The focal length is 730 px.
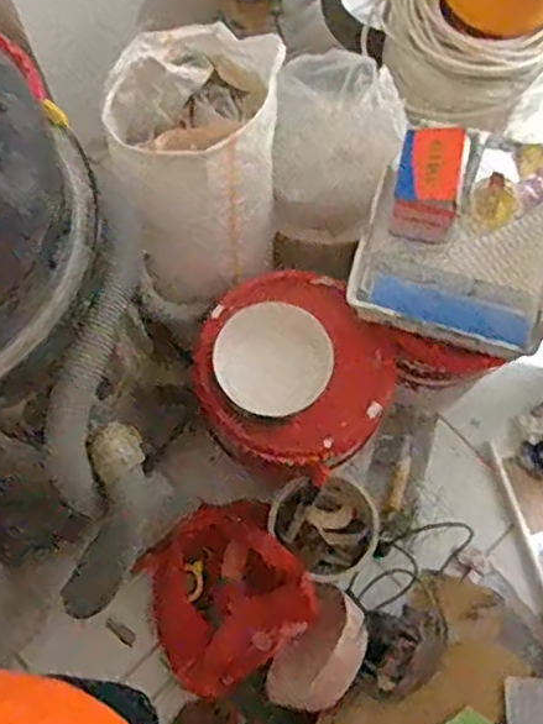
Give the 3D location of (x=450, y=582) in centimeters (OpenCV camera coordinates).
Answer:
(30.1, 37.1, 121.5)

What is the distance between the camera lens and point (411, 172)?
1.017 m

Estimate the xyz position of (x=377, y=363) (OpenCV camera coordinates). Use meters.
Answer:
(0.158, 0.003, 1.080)

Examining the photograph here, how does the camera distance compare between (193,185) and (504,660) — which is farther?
(504,660)

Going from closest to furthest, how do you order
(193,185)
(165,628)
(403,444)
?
(193,185), (165,628), (403,444)

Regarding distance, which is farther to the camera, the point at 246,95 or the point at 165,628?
the point at 165,628

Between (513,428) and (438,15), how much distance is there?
75.9 cm

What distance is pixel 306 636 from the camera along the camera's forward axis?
119.3 centimetres

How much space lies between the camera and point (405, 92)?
1299 mm

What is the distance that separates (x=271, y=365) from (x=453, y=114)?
0.582 meters

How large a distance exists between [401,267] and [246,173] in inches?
10.60

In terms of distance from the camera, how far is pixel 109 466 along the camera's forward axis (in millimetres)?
864

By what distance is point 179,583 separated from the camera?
129.8 centimetres

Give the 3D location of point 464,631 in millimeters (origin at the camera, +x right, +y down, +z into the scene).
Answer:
(307, 430, 1150)

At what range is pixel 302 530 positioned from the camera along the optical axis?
1268 millimetres

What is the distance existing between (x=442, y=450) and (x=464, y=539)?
22.6 centimetres

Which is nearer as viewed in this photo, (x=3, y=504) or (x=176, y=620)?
(x=3, y=504)

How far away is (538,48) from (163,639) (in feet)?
3.904

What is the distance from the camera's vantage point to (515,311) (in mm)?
1043

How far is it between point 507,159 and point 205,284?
512 millimetres

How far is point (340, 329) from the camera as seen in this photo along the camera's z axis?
110.2 centimetres

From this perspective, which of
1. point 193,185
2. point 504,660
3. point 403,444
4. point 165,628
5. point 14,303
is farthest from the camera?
point 403,444

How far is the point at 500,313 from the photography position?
3.474 feet
